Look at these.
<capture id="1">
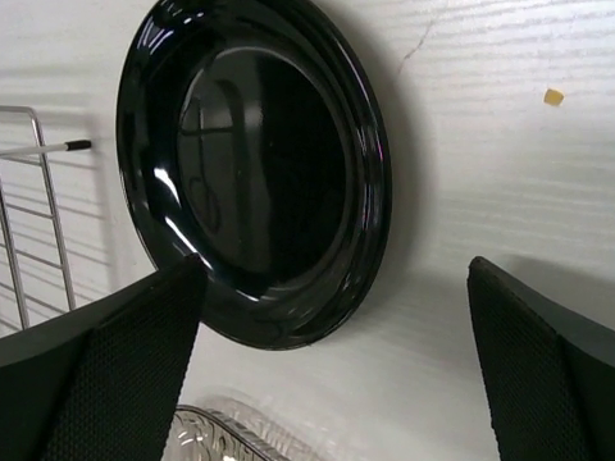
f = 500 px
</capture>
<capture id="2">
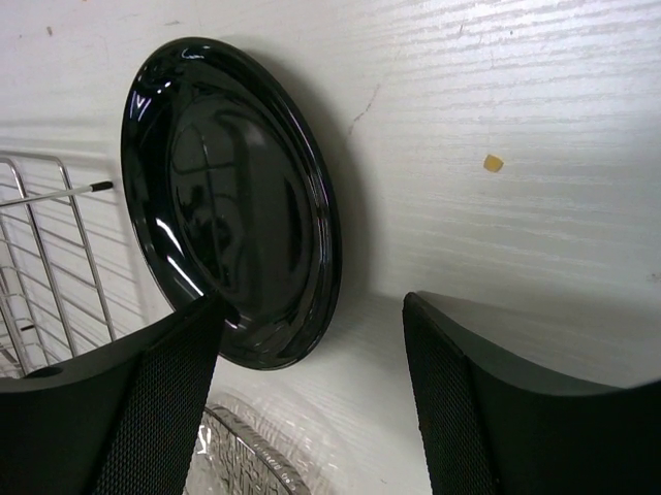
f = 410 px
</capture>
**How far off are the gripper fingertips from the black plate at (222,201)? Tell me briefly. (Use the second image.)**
About 7.2 cm straight-line.

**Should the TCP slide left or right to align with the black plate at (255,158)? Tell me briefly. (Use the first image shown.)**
Left, that's it.

